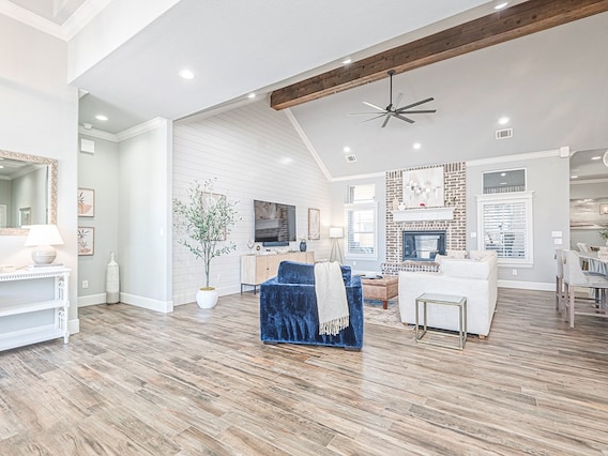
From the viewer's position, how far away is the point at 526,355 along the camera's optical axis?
3.34 meters

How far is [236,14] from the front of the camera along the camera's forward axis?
8.81 feet

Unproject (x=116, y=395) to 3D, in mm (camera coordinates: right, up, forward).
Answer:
(-1466, -1304, 2402)

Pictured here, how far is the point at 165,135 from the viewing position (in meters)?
5.13

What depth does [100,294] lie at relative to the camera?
5.59 metres

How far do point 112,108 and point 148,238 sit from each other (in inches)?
82.9

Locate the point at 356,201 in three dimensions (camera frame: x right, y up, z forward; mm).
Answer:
(1637, 821, 10008)

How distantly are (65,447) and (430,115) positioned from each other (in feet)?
25.7

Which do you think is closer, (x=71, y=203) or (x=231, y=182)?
(x=71, y=203)

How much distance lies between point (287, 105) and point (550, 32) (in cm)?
449

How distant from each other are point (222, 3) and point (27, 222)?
332cm

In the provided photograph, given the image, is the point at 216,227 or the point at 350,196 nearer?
the point at 216,227

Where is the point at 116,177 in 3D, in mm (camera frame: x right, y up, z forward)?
(-3587, 968, 5877)

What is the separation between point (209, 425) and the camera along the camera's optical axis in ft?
6.69

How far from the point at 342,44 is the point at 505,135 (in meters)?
5.78

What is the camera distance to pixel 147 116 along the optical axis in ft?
16.4

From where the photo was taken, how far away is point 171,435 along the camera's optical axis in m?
1.94

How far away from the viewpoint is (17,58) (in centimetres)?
351

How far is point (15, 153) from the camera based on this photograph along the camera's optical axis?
3.49 metres

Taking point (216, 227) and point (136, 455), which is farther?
point (216, 227)

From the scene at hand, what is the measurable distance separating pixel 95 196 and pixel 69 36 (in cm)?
263

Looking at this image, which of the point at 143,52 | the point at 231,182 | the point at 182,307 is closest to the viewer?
the point at 143,52

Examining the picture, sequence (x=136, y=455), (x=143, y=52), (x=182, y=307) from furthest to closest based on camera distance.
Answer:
(x=182, y=307), (x=143, y=52), (x=136, y=455)
